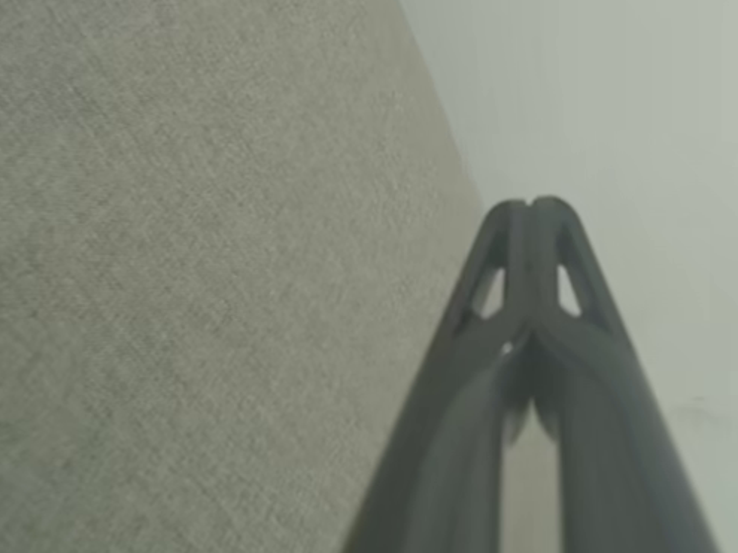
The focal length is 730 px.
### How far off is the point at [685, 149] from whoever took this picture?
Maybe 59 centimeters.

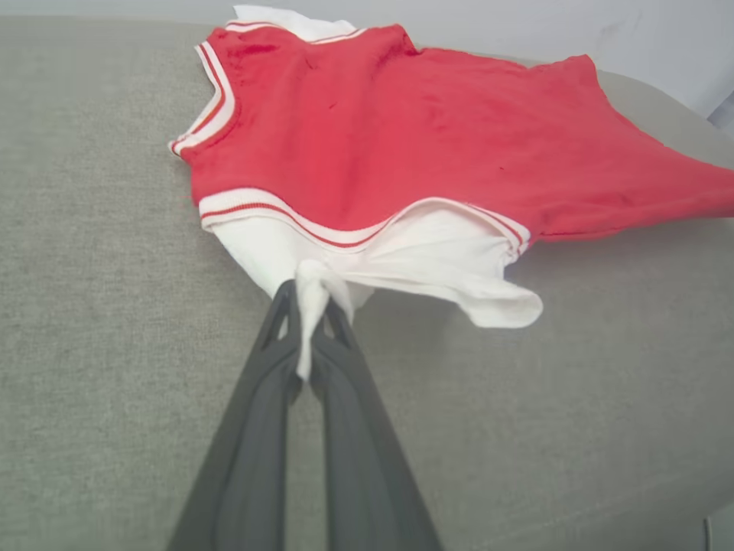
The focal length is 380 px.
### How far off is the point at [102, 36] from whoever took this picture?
Maybe 31 centimeters.

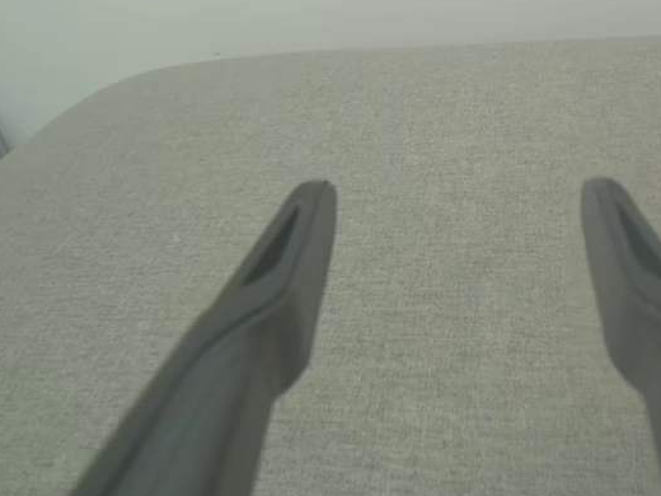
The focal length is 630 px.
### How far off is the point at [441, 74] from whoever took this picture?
Maybe 43 centimeters.

